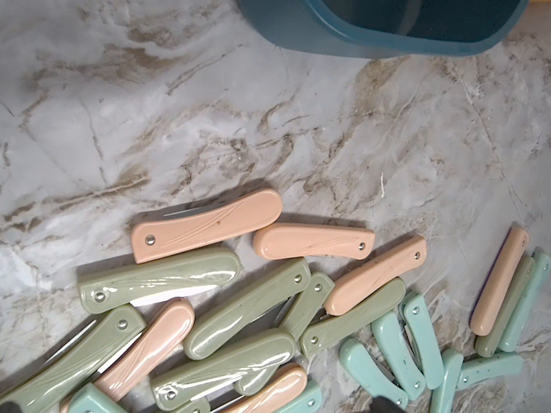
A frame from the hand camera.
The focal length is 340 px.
Input: Distance from camera: which is greater, the point at (495, 182) or the point at (134, 251)? Answer in a sentence.
Output: Of the pair the point at (495, 182) and the point at (134, 251), the one farther out is the point at (495, 182).
Input: How far from the point at (184, 11) is the point at (271, 18)? Answer in a sentence.
Output: The segment joining the point at (271, 18) and the point at (184, 11) has a length of 49mm.
Input: What's the distance between the point at (211, 8) and the point at (264, 19)? Answer in a sentence.
Output: Between the point at (211, 8) and the point at (264, 19), the distance is 32mm.
Input: Between the point at (134, 251) and the point at (495, 182), how far is it? Answer in a sentence.
Output: The vector from the point at (495, 182) to the point at (134, 251) has a length of 322mm.
